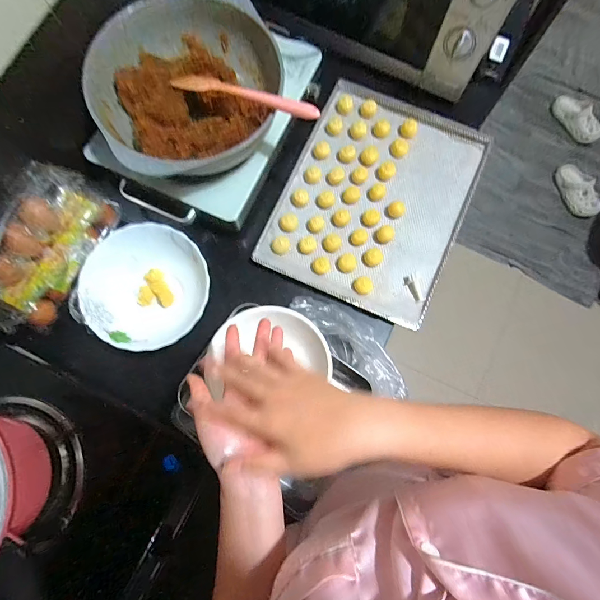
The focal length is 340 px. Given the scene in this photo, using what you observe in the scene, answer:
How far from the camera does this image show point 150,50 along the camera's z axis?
60.7 cm

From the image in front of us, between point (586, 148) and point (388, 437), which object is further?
point (586, 148)

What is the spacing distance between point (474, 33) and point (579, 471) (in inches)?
24.99

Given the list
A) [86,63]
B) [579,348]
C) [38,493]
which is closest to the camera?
[38,493]

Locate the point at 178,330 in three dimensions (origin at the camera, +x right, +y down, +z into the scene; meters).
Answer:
(-0.189, 0.051, 0.532)

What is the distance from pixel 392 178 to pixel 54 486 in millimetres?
702

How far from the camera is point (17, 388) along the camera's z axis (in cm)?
50.6

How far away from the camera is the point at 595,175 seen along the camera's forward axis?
155.9 cm

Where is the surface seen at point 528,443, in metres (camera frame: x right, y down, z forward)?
(0.208, 0.132, 0.300)

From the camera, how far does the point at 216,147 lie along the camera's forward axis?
1.793 ft

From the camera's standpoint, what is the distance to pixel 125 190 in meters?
0.595

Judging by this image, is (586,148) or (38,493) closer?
(38,493)

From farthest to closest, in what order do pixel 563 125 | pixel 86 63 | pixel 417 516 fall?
1. pixel 563 125
2. pixel 86 63
3. pixel 417 516

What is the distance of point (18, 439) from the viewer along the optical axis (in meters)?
0.355

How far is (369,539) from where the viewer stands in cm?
24.9

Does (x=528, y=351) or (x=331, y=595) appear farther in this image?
(x=528, y=351)

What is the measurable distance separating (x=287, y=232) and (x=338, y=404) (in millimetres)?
392

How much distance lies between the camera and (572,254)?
1529mm

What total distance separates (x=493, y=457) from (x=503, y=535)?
93 mm

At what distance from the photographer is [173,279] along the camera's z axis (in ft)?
1.920

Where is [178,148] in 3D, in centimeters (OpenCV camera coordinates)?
(-18.2, -22.1, 54.4)

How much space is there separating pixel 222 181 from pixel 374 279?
305 mm

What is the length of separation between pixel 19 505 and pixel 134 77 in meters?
0.594
